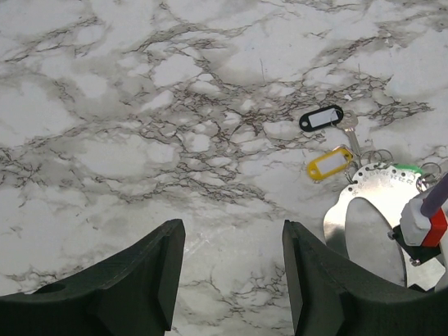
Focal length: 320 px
Input: Relative to the yellow key at (331, 163), is steering to the left a move away from or toward it?
A) away from
B) toward
Output: A
Input: Is a right pan the correct fix for the yellow key at (331, 163) being off-centre?
A) no
B) yes
Output: B
